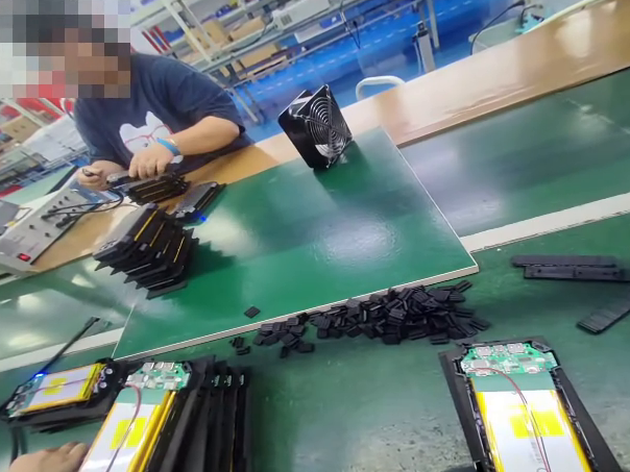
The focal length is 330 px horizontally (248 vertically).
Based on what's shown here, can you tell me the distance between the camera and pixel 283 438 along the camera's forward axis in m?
0.328

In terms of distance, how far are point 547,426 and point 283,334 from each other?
13.01 inches

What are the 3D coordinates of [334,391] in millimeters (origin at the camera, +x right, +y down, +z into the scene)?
(22, 244, 349)

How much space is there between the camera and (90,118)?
1.235 meters

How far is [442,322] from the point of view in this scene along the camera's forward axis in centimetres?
35.1

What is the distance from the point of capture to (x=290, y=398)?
36.5cm

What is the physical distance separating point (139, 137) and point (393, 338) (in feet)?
3.980

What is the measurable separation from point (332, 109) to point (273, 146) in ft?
2.049

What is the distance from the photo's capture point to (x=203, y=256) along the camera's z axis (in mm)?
714

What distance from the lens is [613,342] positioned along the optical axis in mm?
270

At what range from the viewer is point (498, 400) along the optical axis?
0.231 m

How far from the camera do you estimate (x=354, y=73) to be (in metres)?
5.261

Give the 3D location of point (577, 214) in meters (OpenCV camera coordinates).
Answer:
(0.345, -0.040, 0.411)

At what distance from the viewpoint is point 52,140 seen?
3495 millimetres

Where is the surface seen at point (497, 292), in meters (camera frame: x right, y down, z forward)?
(0.221, 0.089, 0.367)
